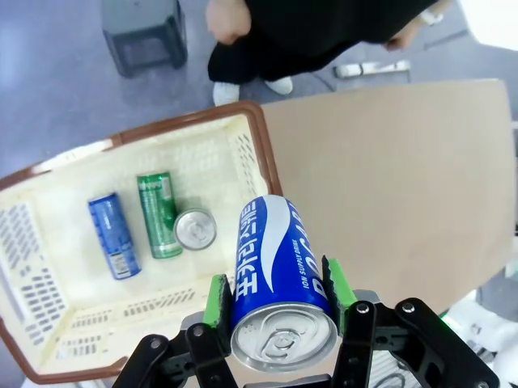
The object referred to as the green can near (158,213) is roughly 12.6 cm long.
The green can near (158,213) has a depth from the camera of 40.9 cm.
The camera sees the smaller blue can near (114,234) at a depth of 39.5 cm.
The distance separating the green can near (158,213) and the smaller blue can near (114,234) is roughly 7.6 cm.
